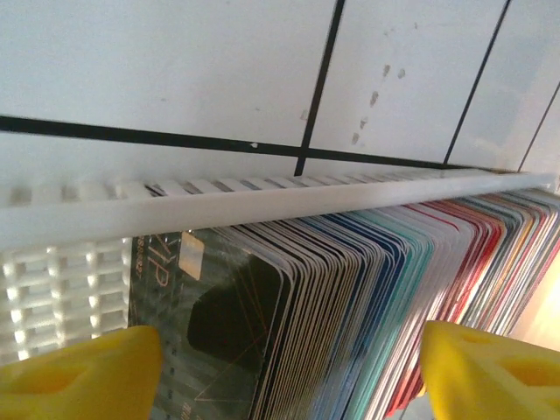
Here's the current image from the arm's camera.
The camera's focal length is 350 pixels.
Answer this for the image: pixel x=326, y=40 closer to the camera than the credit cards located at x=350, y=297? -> no
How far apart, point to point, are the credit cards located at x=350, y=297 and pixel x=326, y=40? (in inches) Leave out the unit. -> 3.4
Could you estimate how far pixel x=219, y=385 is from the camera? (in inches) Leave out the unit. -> 3.4
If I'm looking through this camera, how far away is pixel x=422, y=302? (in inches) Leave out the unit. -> 4.3
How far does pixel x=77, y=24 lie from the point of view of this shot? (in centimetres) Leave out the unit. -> 7.9
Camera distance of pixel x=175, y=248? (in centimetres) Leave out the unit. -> 8.9
